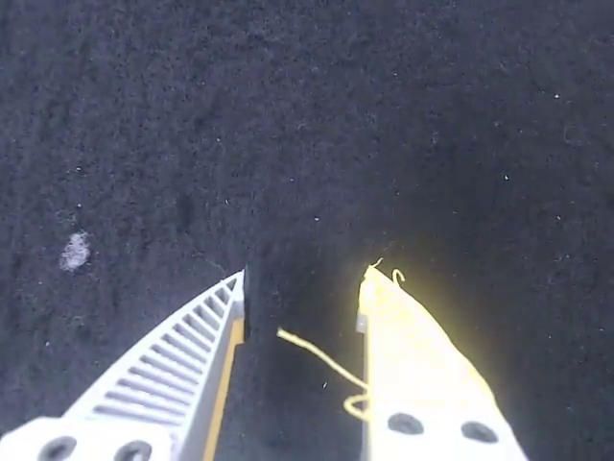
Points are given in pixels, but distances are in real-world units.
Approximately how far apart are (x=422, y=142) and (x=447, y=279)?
0.184ft

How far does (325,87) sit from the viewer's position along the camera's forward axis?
0.587 ft

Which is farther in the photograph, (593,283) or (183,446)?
(593,283)

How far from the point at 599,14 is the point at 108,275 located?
9.64 inches

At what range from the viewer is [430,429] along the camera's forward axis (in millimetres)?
76

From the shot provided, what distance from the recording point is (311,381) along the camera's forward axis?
156 millimetres

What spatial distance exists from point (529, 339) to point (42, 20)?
0.741ft

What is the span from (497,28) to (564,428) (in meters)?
0.17

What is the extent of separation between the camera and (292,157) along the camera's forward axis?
17.1 cm

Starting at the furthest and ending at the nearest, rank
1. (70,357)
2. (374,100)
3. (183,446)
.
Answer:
1. (374,100)
2. (70,357)
3. (183,446)

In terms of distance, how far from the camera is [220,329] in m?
0.11

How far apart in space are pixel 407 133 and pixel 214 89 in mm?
80

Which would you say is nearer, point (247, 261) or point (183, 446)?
point (183, 446)

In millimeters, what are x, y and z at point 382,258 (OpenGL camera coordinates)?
(33, -13, -167)

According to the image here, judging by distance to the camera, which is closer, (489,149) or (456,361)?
(456,361)

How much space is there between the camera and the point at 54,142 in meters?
0.16

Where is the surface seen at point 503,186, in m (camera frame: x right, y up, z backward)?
(0.085, 0.015, -0.179)

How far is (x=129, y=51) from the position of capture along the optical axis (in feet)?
0.56

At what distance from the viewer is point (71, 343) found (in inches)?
5.87

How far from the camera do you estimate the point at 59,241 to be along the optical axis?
0.508 feet

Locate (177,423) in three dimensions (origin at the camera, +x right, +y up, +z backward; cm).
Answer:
(-2.2, -3.7, -8.1)

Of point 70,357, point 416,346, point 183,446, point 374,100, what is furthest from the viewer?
point 374,100

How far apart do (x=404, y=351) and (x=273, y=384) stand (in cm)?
7.1
